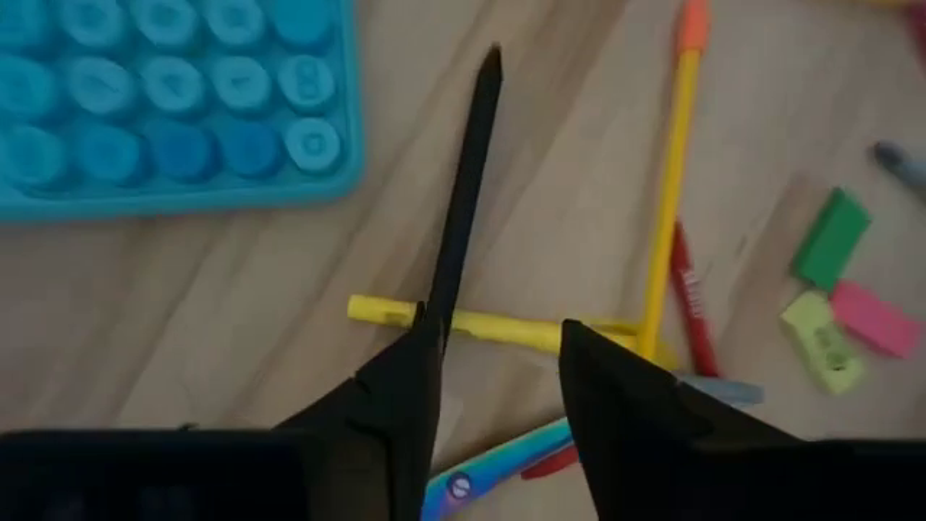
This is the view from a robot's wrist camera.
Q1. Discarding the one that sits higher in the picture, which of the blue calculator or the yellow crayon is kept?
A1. the yellow crayon

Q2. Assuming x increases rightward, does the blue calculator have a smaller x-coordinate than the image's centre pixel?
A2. yes

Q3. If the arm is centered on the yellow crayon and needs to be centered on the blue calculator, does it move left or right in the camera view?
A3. left

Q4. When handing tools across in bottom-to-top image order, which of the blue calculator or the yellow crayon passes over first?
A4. the yellow crayon

